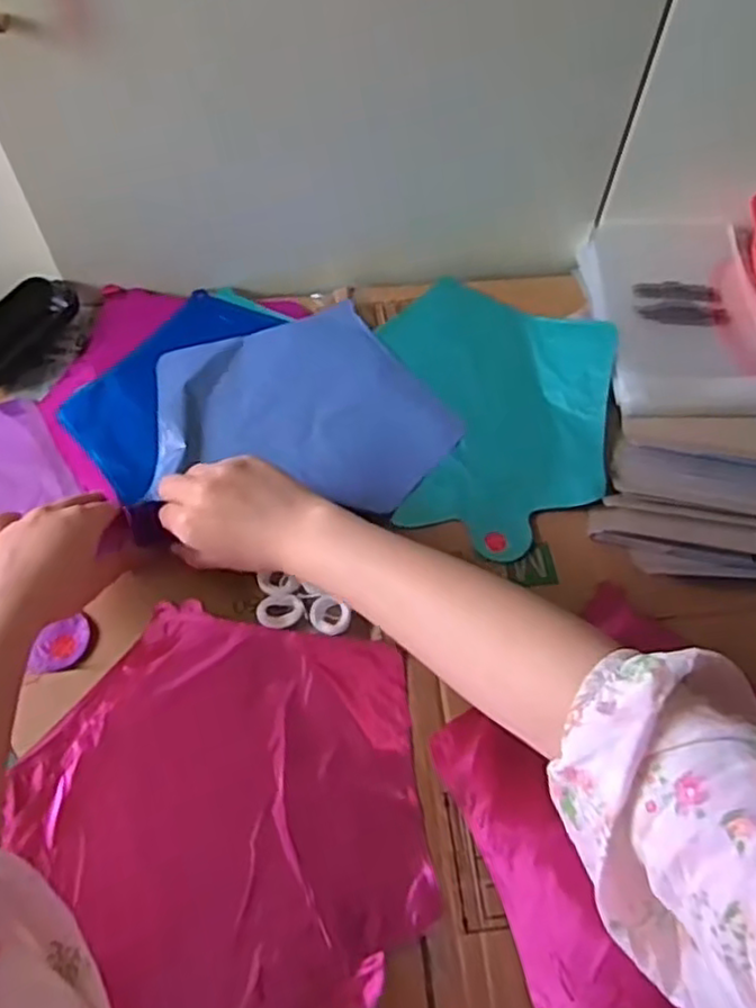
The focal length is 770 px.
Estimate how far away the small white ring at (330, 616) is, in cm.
50.5
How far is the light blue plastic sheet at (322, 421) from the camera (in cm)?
59.2
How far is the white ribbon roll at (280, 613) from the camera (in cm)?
50.4
